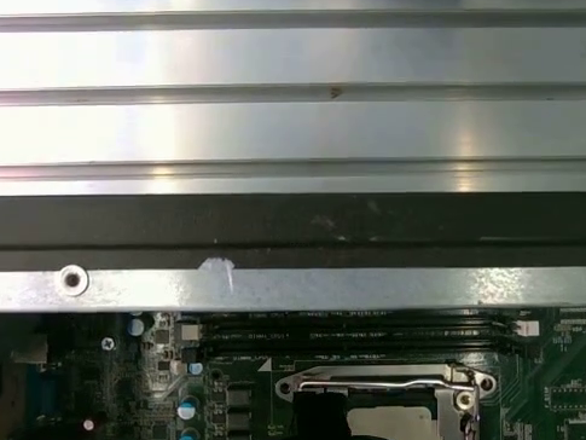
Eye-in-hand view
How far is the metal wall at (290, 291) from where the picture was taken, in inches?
approx. 3.0 inches
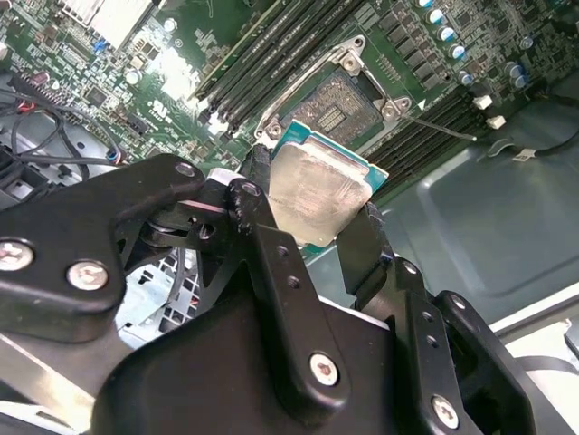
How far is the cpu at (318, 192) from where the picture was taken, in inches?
approx. 5.7 inches
